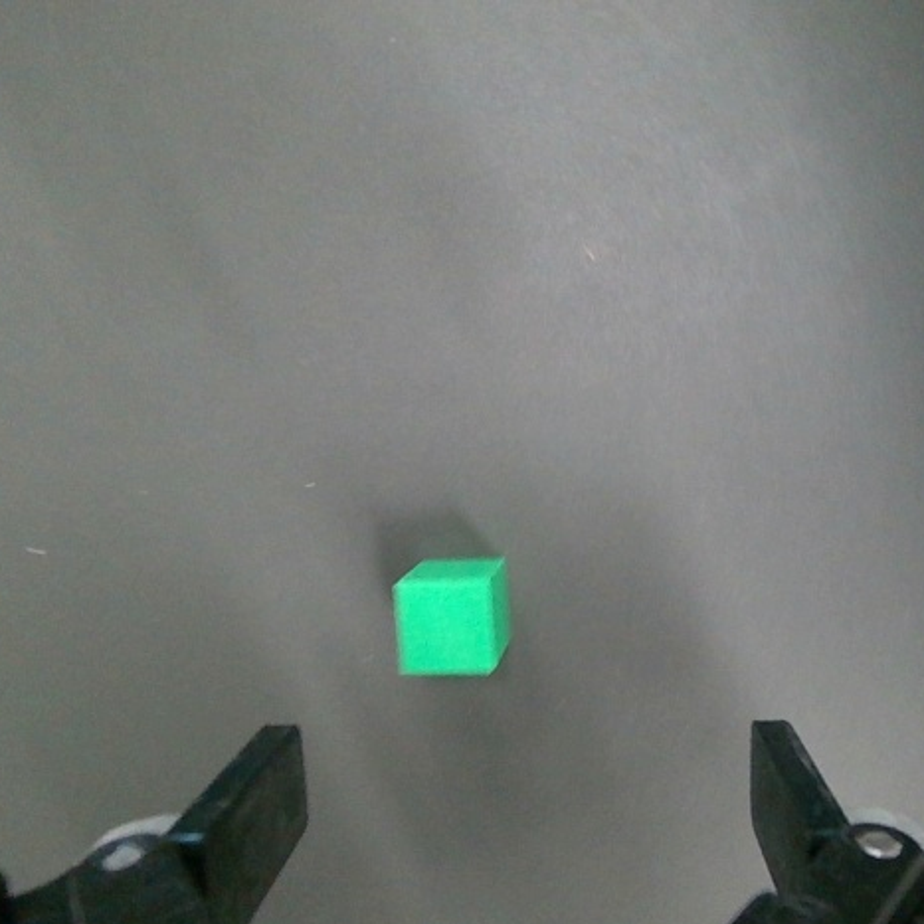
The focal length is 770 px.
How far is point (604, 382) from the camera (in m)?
0.297
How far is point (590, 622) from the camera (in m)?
0.309
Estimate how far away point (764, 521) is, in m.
0.299
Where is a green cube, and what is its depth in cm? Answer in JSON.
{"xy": [454, 616], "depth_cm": 28.0}
